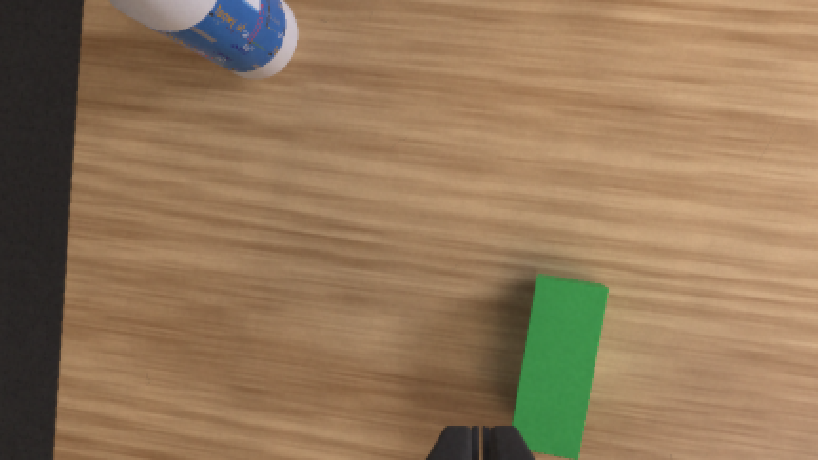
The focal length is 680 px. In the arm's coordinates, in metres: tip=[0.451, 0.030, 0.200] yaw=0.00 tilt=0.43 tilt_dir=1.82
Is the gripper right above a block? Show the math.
Block: pixel (560, 364)
Where the gripper would land: (518, 344)
Gap right in the picture ≈ 0.021 m
Gap up in the picture ≈ -0.002 m
Picture right, in the arm's axes = (cos(yaw), sin(yaw)) = (cos(0.00), sin(0.00)) = (1.000, 0.000)
Picture up, in the arm's axes = (-sin(yaw), cos(yaw)) = (0.000, 1.000)
Move = gap right * picture right + gap up * picture up = 0.021 * (1.000, 0.000) + (-0.002) * (0.000, 1.000) = (0.021, -0.002) m
Goal = tip + move = (0.451, 0.030) + (0.021, -0.002) = (0.472, 0.028) m
Length of the move = sqrt(0.021^2 + (-0.002)^2) = 0.021 m
Lined up (within 0.02 m)? 0.021 >= 0.02, so no
